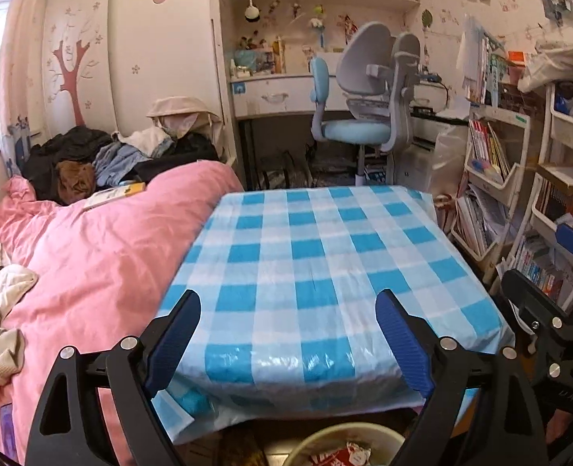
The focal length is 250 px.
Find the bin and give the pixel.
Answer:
(307,445)

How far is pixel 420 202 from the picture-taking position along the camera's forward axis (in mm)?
577

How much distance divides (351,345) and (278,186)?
131.4 cm

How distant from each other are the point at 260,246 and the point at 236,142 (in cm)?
87.2

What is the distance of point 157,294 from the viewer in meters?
0.334

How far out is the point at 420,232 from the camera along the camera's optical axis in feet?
1.418

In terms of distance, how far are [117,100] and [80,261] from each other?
1.071 m

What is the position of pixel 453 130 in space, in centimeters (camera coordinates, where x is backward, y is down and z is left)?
(-76.6, -41.5, -68.2)

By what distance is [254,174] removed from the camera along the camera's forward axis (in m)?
1.452

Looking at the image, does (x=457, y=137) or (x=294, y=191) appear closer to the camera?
(x=294, y=191)

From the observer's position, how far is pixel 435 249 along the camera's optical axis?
37.9cm

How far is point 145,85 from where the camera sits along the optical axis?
3.008 ft

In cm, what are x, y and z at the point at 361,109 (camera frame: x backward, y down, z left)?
(-80.6, -46.3, -28.2)

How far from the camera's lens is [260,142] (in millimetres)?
1663

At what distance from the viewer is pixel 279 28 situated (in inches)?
47.76

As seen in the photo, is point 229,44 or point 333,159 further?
point 333,159

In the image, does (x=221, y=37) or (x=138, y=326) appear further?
(x=221, y=37)

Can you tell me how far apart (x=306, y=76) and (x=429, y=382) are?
1.246 meters
